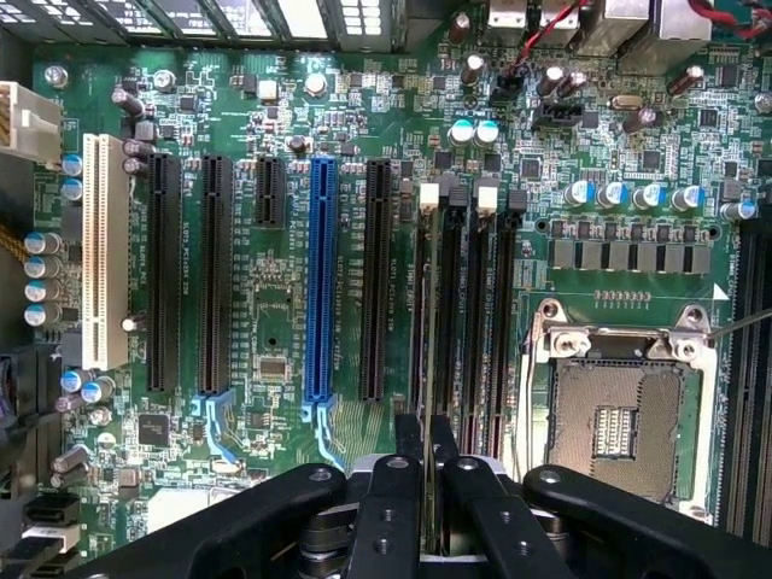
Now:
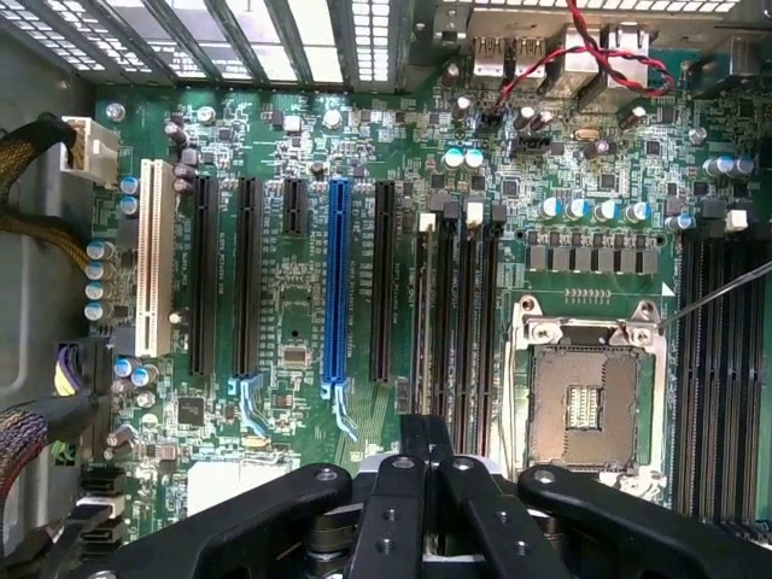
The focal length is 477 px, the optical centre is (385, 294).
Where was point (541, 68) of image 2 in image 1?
[572, 16]
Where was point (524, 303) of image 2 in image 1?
[545, 307]
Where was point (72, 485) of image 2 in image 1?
[14, 517]
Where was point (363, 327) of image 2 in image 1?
[352, 335]
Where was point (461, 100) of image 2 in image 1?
[472, 60]
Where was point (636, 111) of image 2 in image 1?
[692, 71]
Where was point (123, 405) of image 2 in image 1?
[76, 423]
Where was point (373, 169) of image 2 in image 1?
[365, 145]
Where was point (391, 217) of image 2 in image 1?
[386, 204]
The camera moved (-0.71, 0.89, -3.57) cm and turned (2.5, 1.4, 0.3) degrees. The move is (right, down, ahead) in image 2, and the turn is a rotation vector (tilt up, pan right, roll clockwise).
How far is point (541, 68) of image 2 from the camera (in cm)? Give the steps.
In image 1: (572, 16)
Lens distortion: small
Corrected for the turn = (572, 16) rotated by (-2.5, -1.4, -0.3) degrees = (553, 45)
Shift in y = 45 - 68 = -23 px
Pixels from centre = 45 - 294 = -249 px
Depth = (focal length * move down - pixels from centre * move ahead) / shift = (477 * 0.89 - (-249) * (-3.57)) / (-23) = (424.53 - 888.93) / (-23) = -464.4 / (-23) = 20.2 cm
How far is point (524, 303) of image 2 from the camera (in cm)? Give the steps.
In image 1: (545, 307)
Lens distortion: small
Corrected for the turn = (545, 307) rotated by (-2.5, -1.4, -0.3) degrees = (533, 327)
Shift in y = 327 - 303 = 24 px
Pixels from centre = 327 - 294 = 33 px
Depth = (focal length * move down - pixels from centre * move ahead) / shift = (477 * 0.89 - 33 * (-3.57)) / 24 = (424.53 - (-117.81)) / 24 = 542.34 / 24 = 22.6 cm
